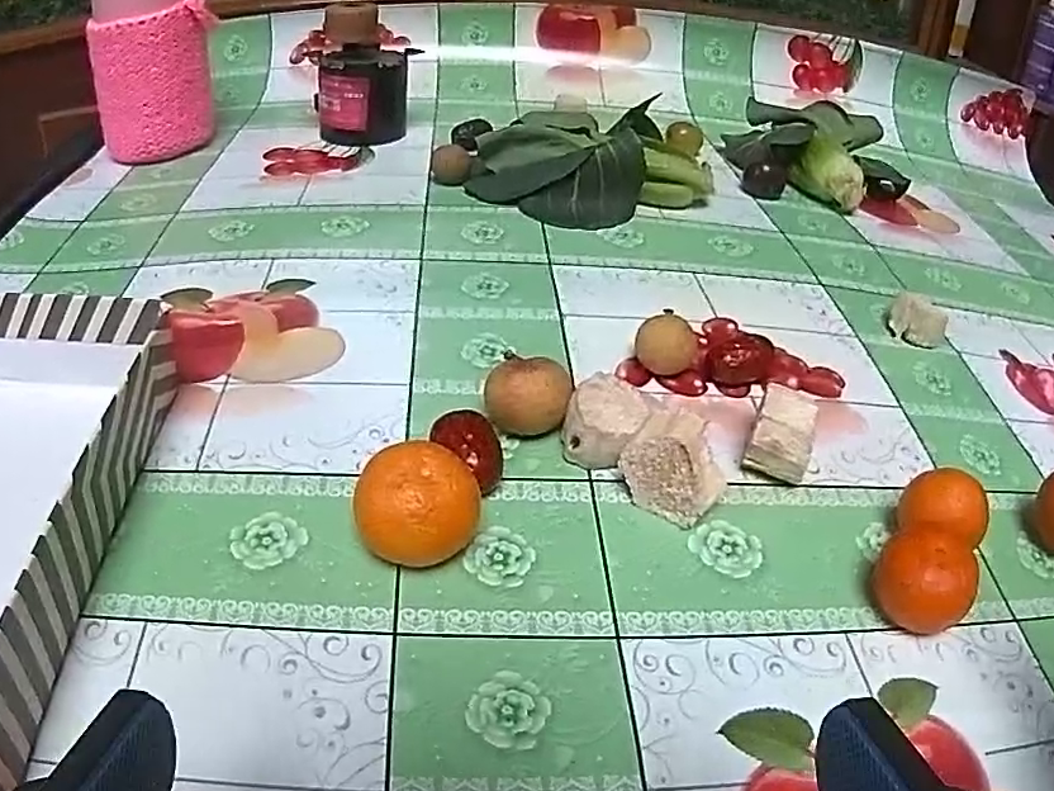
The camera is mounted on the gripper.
If you nudge a selection box from the dark jar seen at (361, 98) to the pink-sleeved jar seen at (150, 47) on this image using arrow keys, do you press right or left?
Answer:
Left.
Is the right half of the image free of the part of the striped-rim white tray seen at (99, 478)?
Answer:
Yes.
One person says the dark jar seen at (361, 98) is left of the pink-sleeved jar seen at (150, 47) in the camera view; another says right. Which word did the correct person use: right or left?
Answer:
Right.
If an ultrasonic sensor beside the lens pinged both, which echo would return first: the pink-sleeved jar seen at (150, 47) or the brown round fruit seen at (530, 393)?
Answer:
The brown round fruit.
